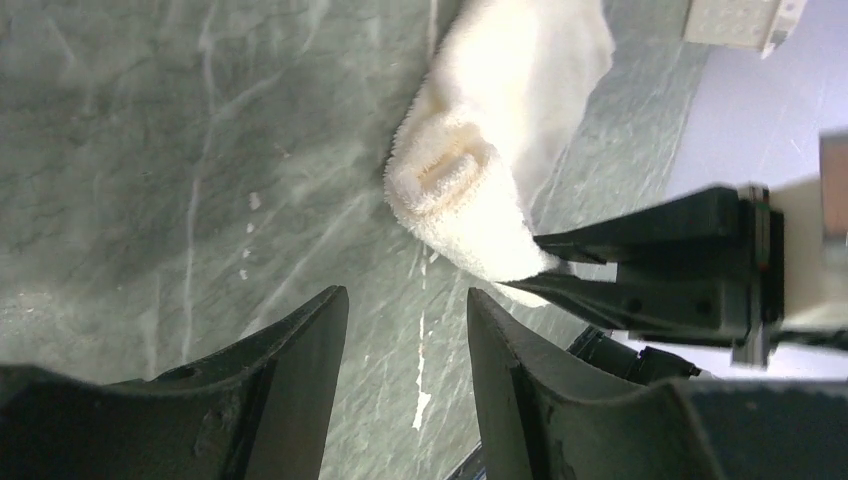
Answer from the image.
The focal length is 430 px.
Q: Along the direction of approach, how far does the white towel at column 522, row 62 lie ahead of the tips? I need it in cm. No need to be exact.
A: ~15 centimetres.
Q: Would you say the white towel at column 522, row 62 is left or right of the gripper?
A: Right.
